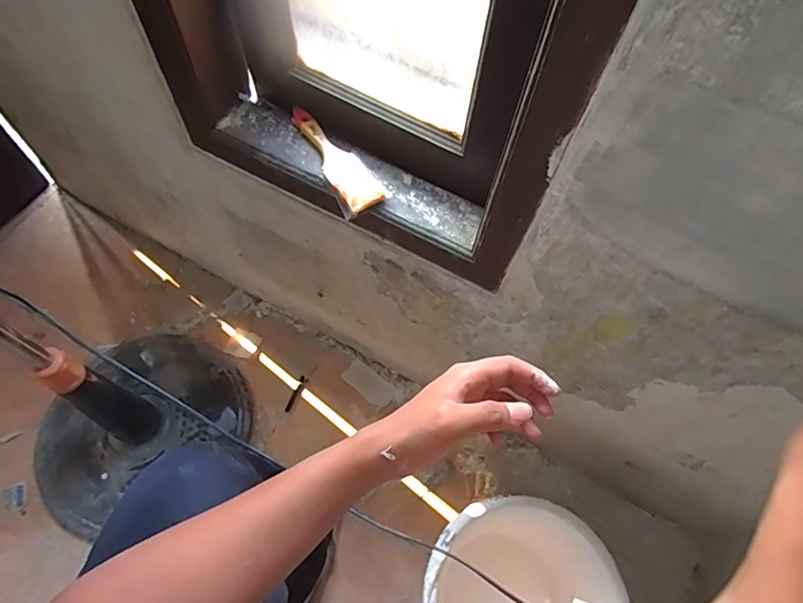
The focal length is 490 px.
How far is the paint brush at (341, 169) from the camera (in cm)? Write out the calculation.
Edge pixels: (294, 106), (359, 214)
Real size parallel to the image plane ≈ 16.3 cm
Apparent size = √((359 − 294)² + (214 − 106)²) = 126 px
Distance = focal length × real size / apparent size = 490 × 16.3 / 126 = 63.4 cm
